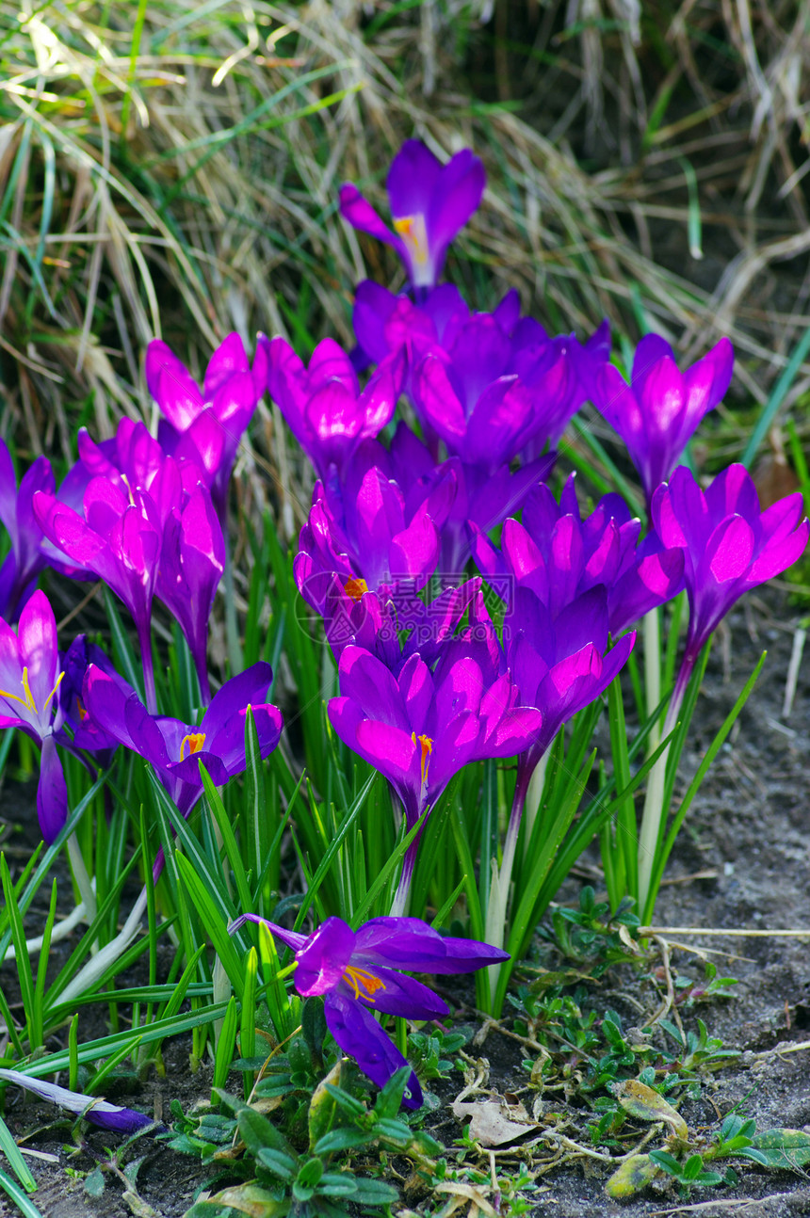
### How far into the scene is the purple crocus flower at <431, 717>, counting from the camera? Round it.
37 cm or so.

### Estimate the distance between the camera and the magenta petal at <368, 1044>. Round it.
Close to 35 cm.

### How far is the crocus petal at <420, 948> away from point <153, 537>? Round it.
Just about 14 cm.

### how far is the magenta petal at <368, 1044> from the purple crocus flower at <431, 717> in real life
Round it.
~8 cm

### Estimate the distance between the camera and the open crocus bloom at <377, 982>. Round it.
Depth: 36 cm.

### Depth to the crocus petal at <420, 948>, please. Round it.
Looks like 35 cm.

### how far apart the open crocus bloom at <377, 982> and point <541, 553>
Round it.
Approximately 12 cm.

